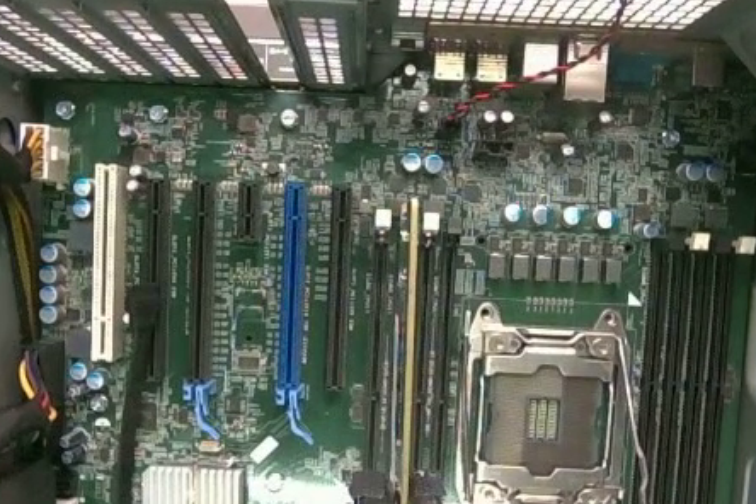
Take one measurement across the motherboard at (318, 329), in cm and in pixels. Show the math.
Physical size ≈ 31.2 cm
Edge pixels: (63, 340), (745, 313)
Size in the image = √((745 - 63)² + (340 - 313)²) = 683 px
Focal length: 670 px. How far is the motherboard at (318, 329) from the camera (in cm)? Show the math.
Depth = focal length · physical size / size in the image = 670 · 31.2 / 683 = 30.6 cm
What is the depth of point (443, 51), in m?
0.283
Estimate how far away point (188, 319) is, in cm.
30.6
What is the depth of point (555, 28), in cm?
26.1
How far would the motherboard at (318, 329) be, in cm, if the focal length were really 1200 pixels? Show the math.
Depth = focal length · physical size / size in the image = 1200 · 31.2 / 683 = 54.8 cm
